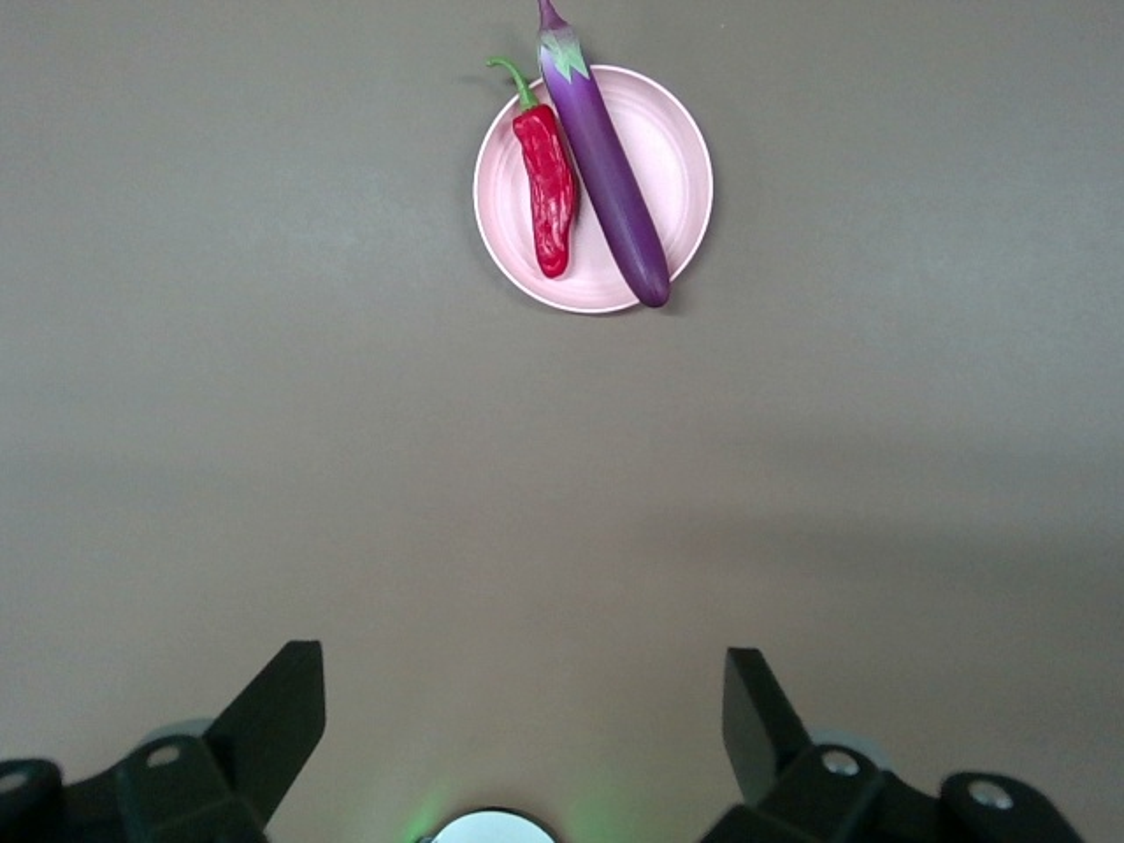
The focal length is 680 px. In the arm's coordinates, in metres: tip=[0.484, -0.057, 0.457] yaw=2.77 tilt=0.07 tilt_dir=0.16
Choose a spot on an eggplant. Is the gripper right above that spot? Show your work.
Eggplant: at (615, 194)
Spot straight below the gripper: (586, 434)
Error right in the picture ≈ 0.027 m
Error up in the picture ≈ 0.200 m
Picture right, in the arm's axes = (cos(yaw), sin(yaw)) = (cos(2.77), sin(2.77)) = (-0.932, 0.363)
Picture up, in the arm's axes = (-sin(yaw), cos(yaw)) = (-0.363, -0.932)
Move = error right × picture right + error up × picture up = 0.027 × (-0.932, 0.363) + 0.200 × (-0.363, -0.932) = (-0.098, -0.177) m
Target = tip + move = (0.484, -0.057) + (-0.098, -0.177) = (0.386, -0.234) m
Length of the move = √((-0.098)² + (-0.177)²) = 0.202 m
Lined up (within 0.02 m)? 0.202 ≥ 0.02, so no
